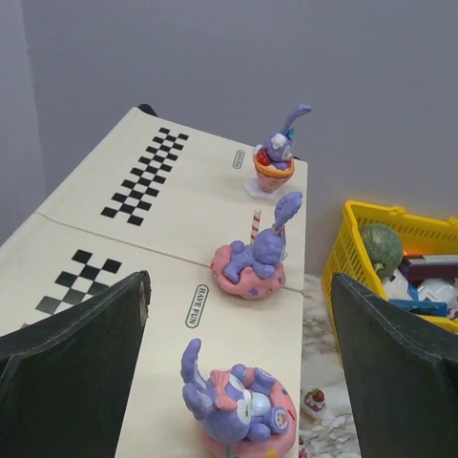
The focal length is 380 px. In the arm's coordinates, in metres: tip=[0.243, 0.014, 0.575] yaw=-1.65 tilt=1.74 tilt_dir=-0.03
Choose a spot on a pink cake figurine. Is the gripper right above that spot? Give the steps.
Pink cake figurine: pixel (243, 409)
Going straight down, the gripper lands at: (201, 379)
Error right in the image ≈ 0.026 m
Error up in the image ≈ -0.010 m
Image right, in the arm's axes = (cos(yaw), sin(yaw)) = (cos(-1.65), sin(-1.65)) = (-0.079, -0.997)
Image up, in the arm's axes = (-sin(yaw), cos(yaw)) = (0.997, -0.079)
Move = error right · image right + error up · image up = 0.026 · (-0.079, -0.997) + (-0.010) · (0.997, -0.079) = (-0.012, -0.025) m
Goal = tip + move = (0.243, 0.014) + (-0.012, -0.025) = (0.231, -0.011) m
Length of the move = √((-0.012)² + (-0.025)²) = 0.028 m
Lined up (within 0.02 m)? 0.028 ≥ 0.02, so no
